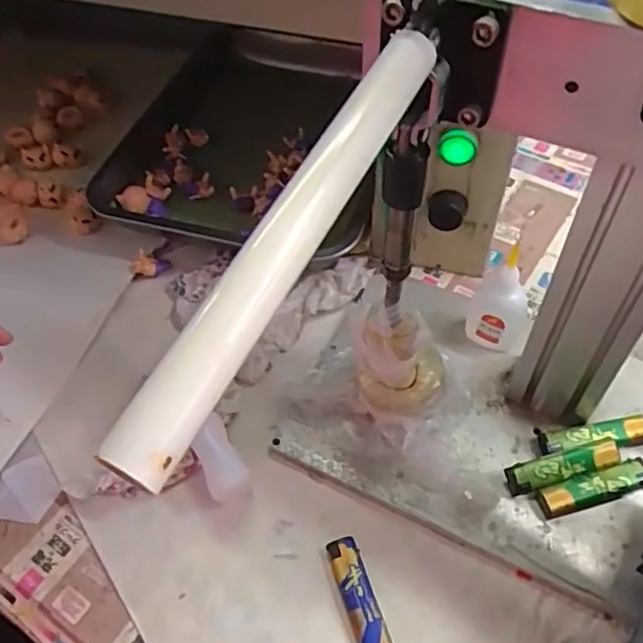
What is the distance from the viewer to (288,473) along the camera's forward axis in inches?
18.29

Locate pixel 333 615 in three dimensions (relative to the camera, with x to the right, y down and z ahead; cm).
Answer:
(0.8, 19.1, 40.5)

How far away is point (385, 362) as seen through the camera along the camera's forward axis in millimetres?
409

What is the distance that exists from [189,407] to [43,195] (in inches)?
22.14

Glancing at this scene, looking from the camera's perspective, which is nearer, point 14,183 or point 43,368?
point 43,368

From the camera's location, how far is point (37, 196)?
2.132 feet

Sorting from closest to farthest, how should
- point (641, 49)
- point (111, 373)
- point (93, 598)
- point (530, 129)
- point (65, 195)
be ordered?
point (641, 49)
point (530, 129)
point (93, 598)
point (111, 373)
point (65, 195)

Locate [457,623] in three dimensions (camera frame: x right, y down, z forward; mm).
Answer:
(87, 194, 399)

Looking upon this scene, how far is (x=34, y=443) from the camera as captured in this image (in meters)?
0.49

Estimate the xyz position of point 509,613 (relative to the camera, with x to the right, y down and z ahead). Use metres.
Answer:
(0.121, 0.188, 0.402)

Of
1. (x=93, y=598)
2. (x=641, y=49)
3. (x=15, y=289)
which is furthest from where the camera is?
(x=15, y=289)

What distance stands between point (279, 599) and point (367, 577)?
0.06m

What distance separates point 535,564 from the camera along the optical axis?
41.5 centimetres

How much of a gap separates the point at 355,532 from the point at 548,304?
20.3cm

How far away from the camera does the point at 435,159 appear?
489mm

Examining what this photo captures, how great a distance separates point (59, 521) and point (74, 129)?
0.45m

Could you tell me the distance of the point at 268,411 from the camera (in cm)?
49.6

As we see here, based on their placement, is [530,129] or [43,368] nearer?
[530,129]

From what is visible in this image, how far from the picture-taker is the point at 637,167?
11.60 inches

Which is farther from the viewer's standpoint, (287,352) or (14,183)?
(14,183)

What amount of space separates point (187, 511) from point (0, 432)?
0.554 feet

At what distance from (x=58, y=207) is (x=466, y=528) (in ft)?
1.69

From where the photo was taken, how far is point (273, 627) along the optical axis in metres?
0.40
